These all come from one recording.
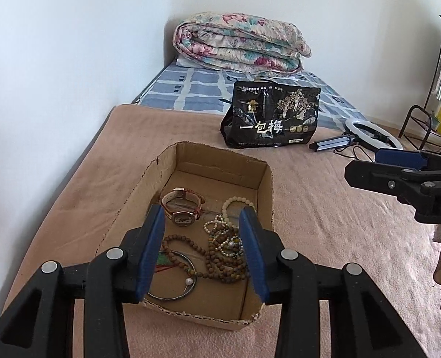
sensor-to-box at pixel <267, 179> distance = 0.346 m
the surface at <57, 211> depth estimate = 0.279 m
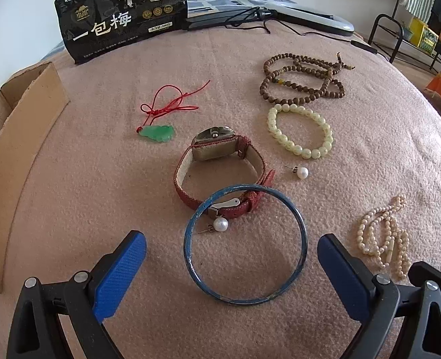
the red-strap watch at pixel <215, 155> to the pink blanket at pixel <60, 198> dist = 0.134 m
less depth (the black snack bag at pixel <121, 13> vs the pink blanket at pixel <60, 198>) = the pink blanket
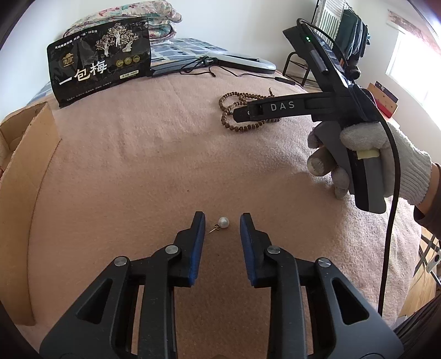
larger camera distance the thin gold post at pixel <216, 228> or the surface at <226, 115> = the surface at <226, 115>
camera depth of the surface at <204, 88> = 0.295 m
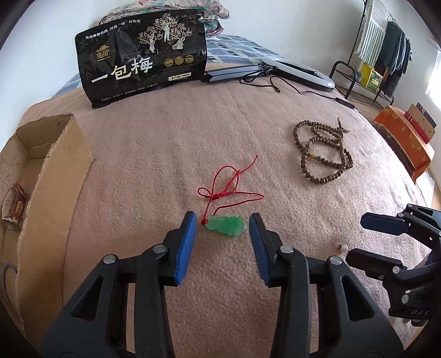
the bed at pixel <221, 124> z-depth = 0.214 m
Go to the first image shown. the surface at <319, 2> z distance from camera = 1.148 m
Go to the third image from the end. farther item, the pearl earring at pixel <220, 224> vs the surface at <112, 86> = the surface at <112, 86>
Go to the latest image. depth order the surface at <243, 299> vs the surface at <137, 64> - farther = the surface at <137, 64>
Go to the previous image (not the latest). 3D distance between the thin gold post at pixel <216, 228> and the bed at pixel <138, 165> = 0.096 m
